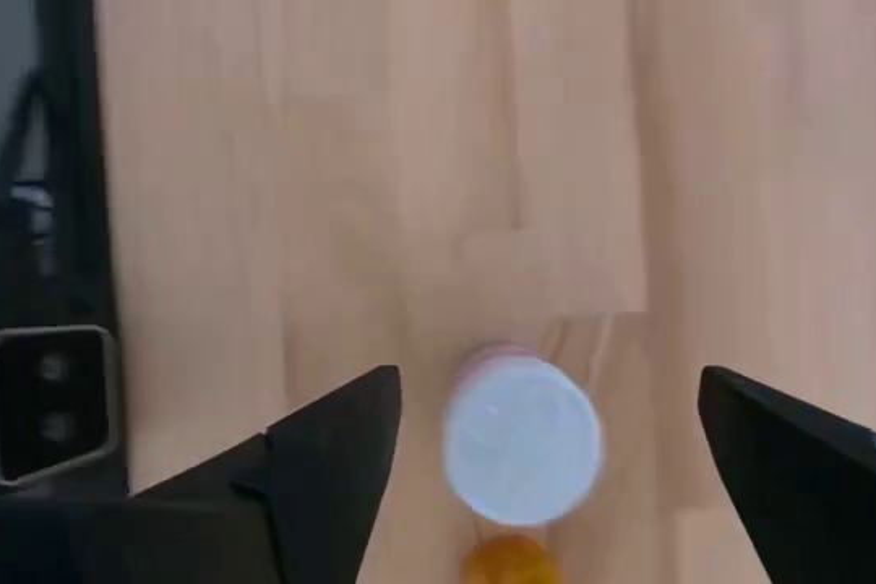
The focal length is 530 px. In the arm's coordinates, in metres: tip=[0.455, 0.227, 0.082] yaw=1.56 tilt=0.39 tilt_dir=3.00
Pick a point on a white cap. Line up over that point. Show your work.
White cap: at (523, 437)
Spot straight below the gripper: (549, 375)
Offset right in the image ≈ -0.007 m
Offset up in the image ≈ -0.014 m
Image right, in the arm's axes = (cos(yaw), sin(yaw)) = (cos(1.56), sin(1.56)) = (0.011, 1.000)
Image up, in the arm's axes = (-sin(yaw), cos(yaw)) = (-1.000, 0.011)
Move = offset right · image right + offset up · image up = -0.007 · (0.011, 1.000) + (-0.014) · (-1.000, 0.011) = (0.014, -0.007) m
Goal = tip + move = (0.455, 0.227) + (0.014, -0.007) = (0.469, 0.220) m
Distance to move = √(0.014² + (-0.007)²) = 0.016 m
Lined up before the move (within 0.02 m)? 0.016 < 0.02, so yes
